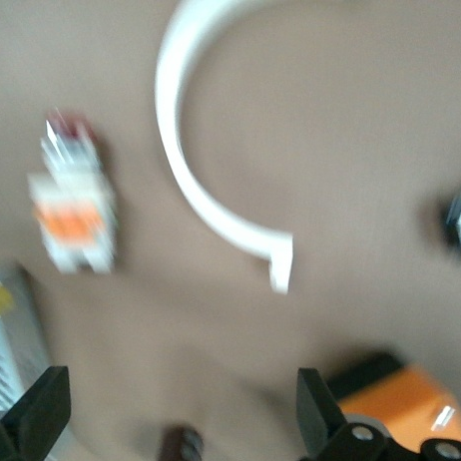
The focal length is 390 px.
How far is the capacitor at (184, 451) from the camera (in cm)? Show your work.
True size ≈ 2.6 cm
Opposite edges: (159, 451), (202, 451)
Apparent size = 202 - 159 = 43 px
Distance from the camera = focal length * true size / apparent size = 390 * 2.6 / 43 = 23.6 cm
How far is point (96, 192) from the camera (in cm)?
20.9
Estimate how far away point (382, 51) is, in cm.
21.5
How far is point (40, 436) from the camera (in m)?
0.125
